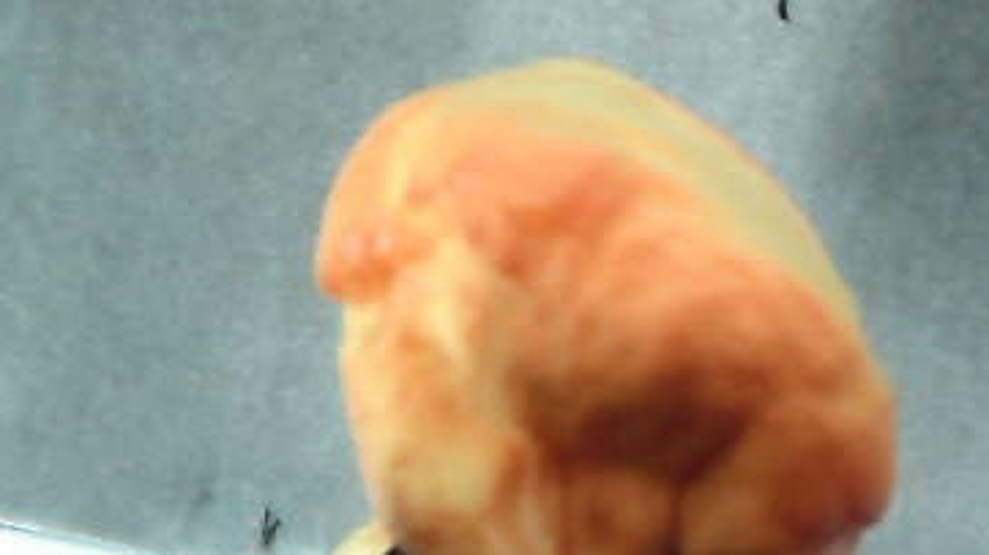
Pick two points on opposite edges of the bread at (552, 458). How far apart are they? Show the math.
Real size ≈ 3.8 cm
Opposite edges: (388, 529), (857, 328)
Size in the image = √((857 − 388)² + (529 − 328)²) = 510 px
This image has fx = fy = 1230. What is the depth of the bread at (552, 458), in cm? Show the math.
Depth = focal length × real size / size in the image = 1230 × 3.8 / 510 = 9.2 cm
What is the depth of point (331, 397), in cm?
27.6
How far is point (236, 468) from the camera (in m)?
0.28
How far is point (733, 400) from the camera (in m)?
0.09
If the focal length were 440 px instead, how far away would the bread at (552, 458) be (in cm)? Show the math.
Depth = focal length × real size / size in the image = 440 × 3.8 / 510 = 3.3 cm
